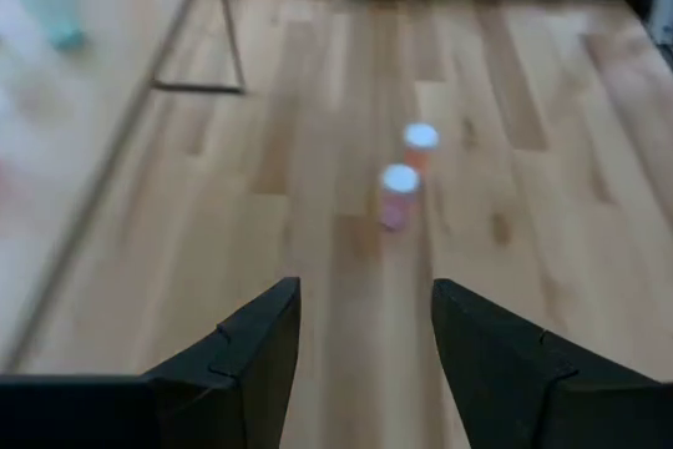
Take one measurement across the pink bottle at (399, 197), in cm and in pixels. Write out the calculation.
Physical span ~ 2.5 cm
Endpoints: (381, 196), (412, 198)
Span in the image = sqrt((412 - 381)**2 + (198 - 196)**2) = 31 px
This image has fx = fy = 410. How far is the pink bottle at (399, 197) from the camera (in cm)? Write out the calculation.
Distance = focal length * physical span / span in the image = 410 * 2.5 / 31 = 33.1 cm
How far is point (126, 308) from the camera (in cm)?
31.7
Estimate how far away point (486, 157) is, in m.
0.409
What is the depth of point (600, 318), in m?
0.318
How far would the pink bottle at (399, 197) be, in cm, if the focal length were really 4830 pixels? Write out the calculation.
Distance = focal length * physical span / span in the image = 4830 * 2.5 / 31 = 389.5 cm
